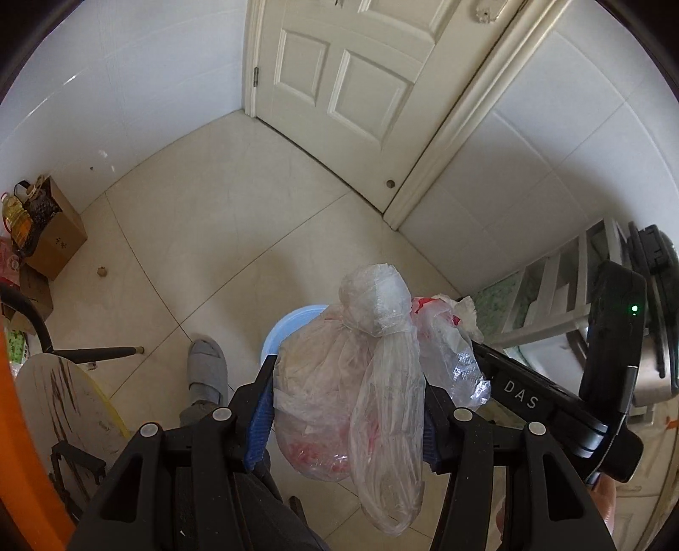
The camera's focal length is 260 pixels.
Operator: Give me the range from the camera to the spot at (152, 349). Report lengths in cm. A rough figure will do. Digits only.
Robot: 60
Operator: I need the actual distance from the spot at (297, 488) to the spot at (329, 69), not the on-screen one. Report lengths in cm. A rough figure will do. Digits only.
Robot: 125
Operator: Looking at this photo, what's the depth of the spot at (297, 488)? Report lengths in cm. A rough figure will do. Digits only.
Robot: 58
